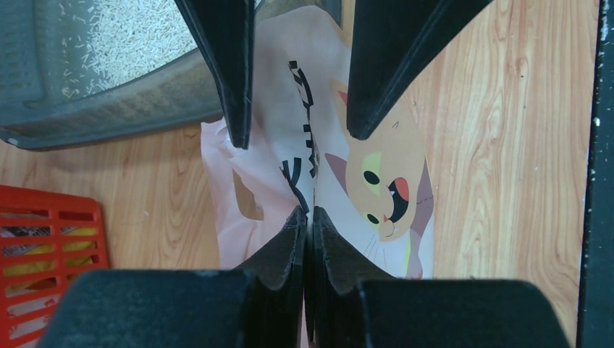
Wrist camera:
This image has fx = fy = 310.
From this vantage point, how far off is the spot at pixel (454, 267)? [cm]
27 cm

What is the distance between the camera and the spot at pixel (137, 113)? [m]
0.26 m

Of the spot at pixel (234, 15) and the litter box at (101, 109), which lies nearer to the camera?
The spot at pixel (234, 15)

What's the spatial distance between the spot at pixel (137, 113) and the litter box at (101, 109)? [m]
0.03 m

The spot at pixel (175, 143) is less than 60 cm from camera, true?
Yes

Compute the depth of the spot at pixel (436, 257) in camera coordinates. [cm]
28 cm

